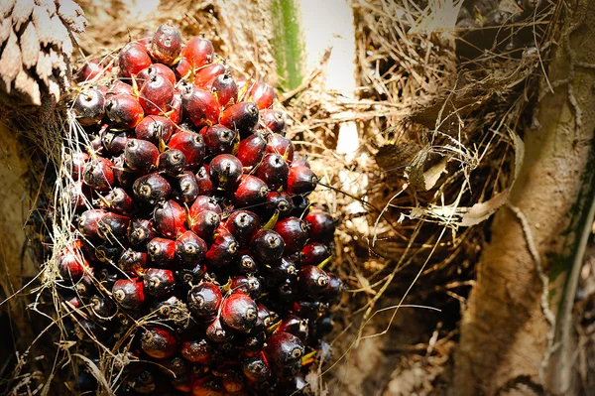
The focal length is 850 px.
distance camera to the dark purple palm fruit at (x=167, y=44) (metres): 0.719
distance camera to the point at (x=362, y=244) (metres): 0.858
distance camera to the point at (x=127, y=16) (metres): 0.805
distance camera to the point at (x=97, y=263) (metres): 0.725
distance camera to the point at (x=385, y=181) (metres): 0.835
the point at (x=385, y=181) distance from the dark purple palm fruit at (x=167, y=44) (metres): 0.255
